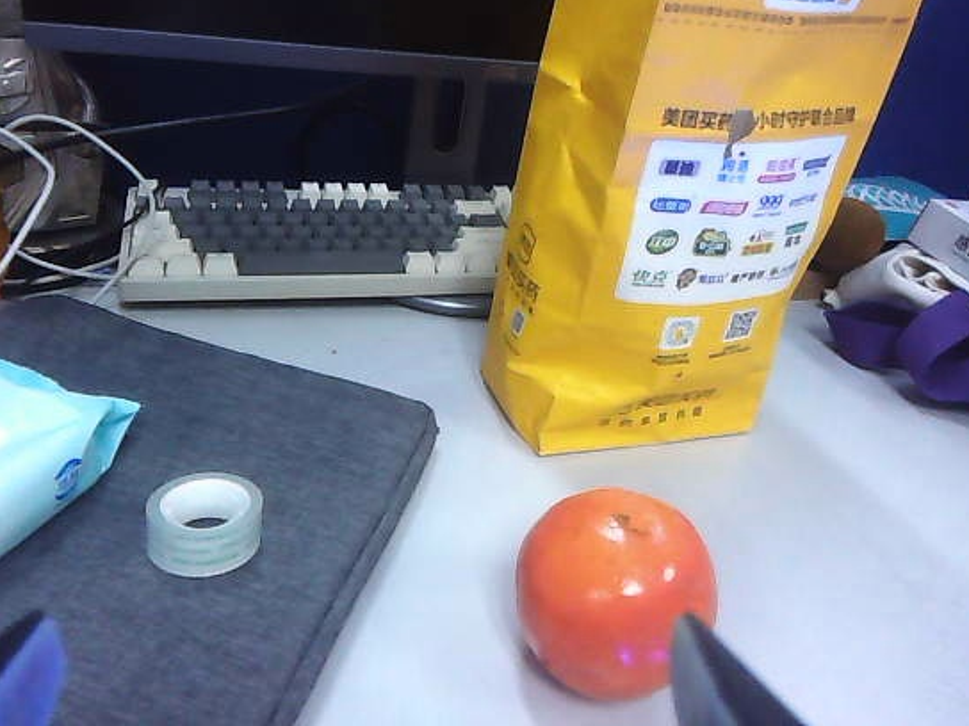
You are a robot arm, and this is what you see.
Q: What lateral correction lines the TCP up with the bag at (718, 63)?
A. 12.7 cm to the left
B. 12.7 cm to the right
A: B.
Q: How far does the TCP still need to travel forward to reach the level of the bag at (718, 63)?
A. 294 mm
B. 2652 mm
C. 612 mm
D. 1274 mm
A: A.
